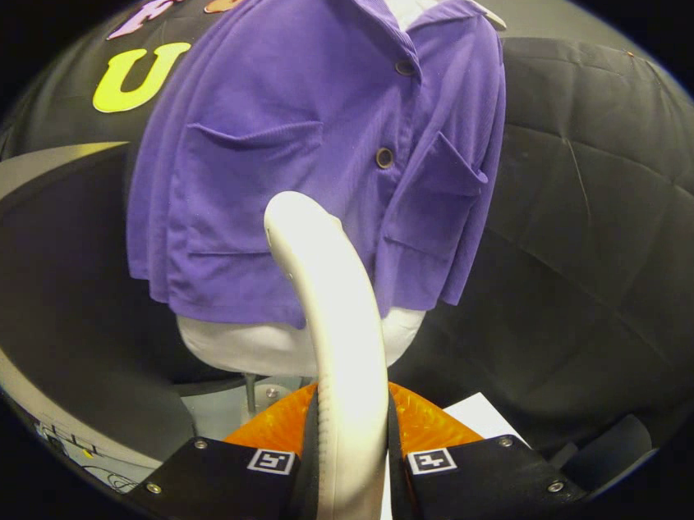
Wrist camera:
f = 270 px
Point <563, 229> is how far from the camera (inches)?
Looks like 15in.

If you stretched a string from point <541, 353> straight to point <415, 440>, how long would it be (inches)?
About 21in apart.

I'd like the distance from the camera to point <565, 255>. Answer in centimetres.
I'd say 39cm.

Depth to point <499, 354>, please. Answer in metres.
Somewhere near 0.50m.

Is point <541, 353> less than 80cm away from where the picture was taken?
Yes

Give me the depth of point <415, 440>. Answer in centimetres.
Looks like 7cm.

